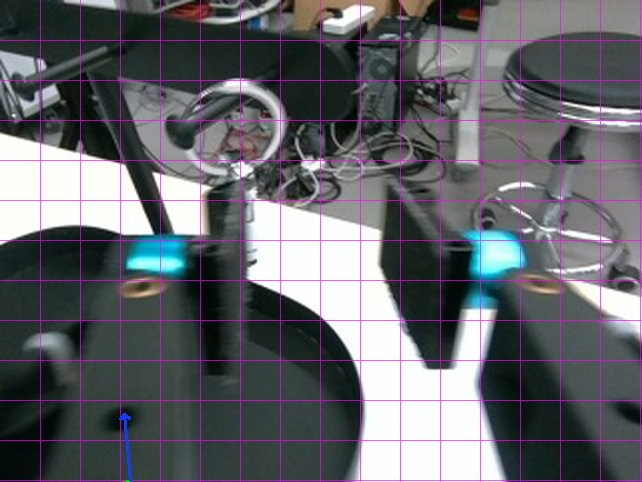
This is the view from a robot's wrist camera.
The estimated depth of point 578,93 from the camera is 71.9 cm.
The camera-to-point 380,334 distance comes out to 26.9 cm.
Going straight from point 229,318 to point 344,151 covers 154.9 cm.
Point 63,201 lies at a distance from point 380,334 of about 31.5 cm.
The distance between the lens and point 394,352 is 26.0 cm.
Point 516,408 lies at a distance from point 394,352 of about 19.3 cm.
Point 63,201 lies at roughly 38.5 cm from the camera.
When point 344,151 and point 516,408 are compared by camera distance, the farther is point 344,151.
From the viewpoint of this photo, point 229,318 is 9.0 cm away.
